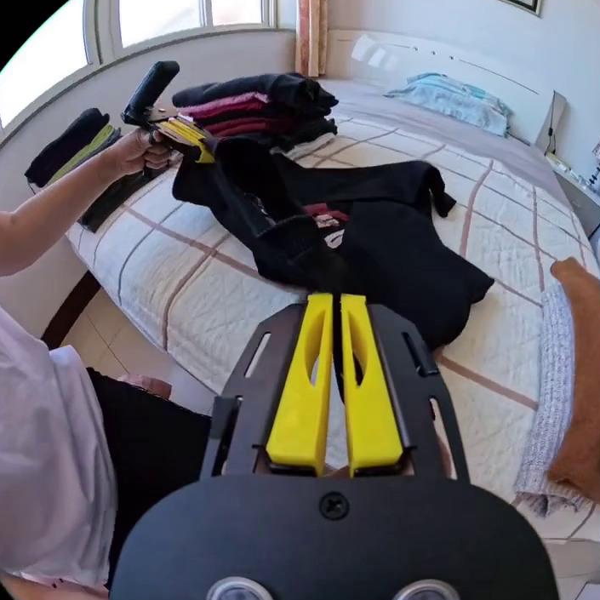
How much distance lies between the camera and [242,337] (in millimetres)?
313

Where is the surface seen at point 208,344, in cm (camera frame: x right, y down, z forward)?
(-13.2, 6.0, 32.9)

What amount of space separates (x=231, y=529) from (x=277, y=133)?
2.125 ft

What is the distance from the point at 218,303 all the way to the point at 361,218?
0.266 meters

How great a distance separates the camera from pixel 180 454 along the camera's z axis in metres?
0.280

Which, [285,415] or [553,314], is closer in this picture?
[285,415]

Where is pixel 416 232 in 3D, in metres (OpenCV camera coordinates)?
(0.194, -0.120, 0.368)

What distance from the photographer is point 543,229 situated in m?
0.404

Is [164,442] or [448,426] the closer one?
[448,426]

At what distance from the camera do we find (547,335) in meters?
0.218

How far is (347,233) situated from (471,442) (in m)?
0.333

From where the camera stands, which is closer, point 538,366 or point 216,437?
point 216,437

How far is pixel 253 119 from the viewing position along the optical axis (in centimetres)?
48.7

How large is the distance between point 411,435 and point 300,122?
67.8cm

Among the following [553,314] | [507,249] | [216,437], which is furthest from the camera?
[507,249]

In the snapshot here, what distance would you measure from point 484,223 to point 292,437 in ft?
1.884

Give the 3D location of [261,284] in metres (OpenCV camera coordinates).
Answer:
(-0.056, -0.023, 0.348)

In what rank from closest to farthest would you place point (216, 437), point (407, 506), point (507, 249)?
1. point (407, 506)
2. point (216, 437)
3. point (507, 249)

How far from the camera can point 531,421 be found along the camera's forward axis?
0.179 metres

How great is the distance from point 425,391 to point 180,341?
379 mm

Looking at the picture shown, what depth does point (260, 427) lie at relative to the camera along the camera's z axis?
0.064 metres

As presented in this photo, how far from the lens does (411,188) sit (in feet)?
1.384

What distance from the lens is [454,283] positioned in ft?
0.986
